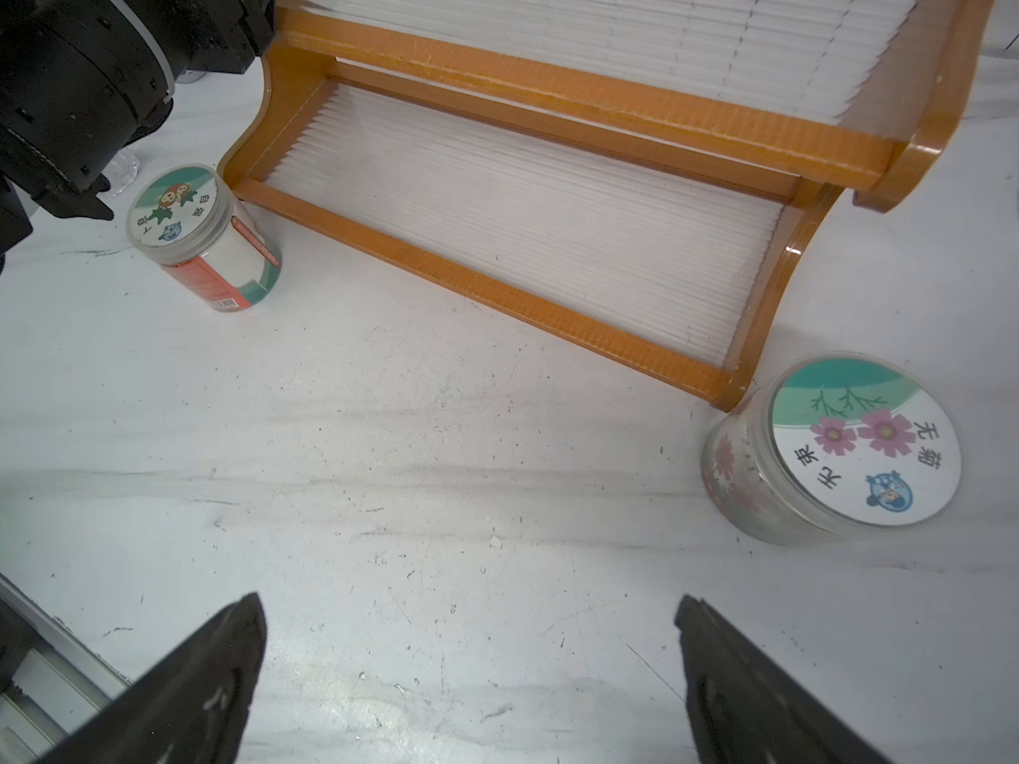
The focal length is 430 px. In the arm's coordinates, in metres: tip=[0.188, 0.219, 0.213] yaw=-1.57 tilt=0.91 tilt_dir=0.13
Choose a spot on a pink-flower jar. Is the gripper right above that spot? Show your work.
Pink-flower jar: pixel (860, 450)
Spot straight below the gripper: (519, 607)
Offset right in the image ≈ 0.165 m
Offset up in the image ≈ 0.065 m
Image right, in the arm's axes = (cos(yaw), sin(yaw)) = (cos(-1.57), sin(-1.57)) = (0.001, -1.000)
Image up, in the arm's axes = (-sin(yaw), cos(yaw)) = (1.000, 0.001)
Move = offset right × image right + offset up × image up = 0.165 × (0.001, -1.000) + 0.065 × (1.000, 0.001) = (0.065, -0.165) m
Goal = tip + move = (0.188, 0.219) + (0.065, -0.165) = (0.253, 0.054) m
Distance to move = √(0.065² + (-0.165)²) = 0.177 m
Lined up (within 0.02 m)? 0.177 ≥ 0.02, so no
